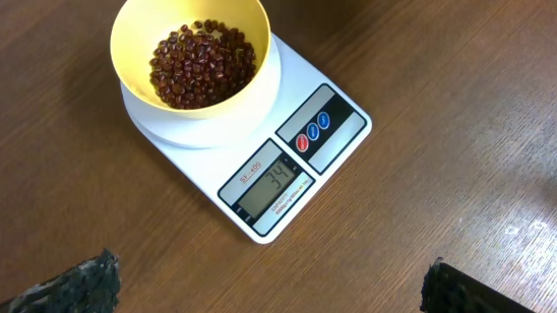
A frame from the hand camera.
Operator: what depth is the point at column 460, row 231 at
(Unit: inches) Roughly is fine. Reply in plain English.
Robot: The depth of the point at column 460, row 231 is 12 in.
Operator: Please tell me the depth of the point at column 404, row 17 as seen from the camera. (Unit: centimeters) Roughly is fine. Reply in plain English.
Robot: From where the picture was taken, the point at column 404, row 17 is about 35 cm away.
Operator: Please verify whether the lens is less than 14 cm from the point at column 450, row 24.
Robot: no
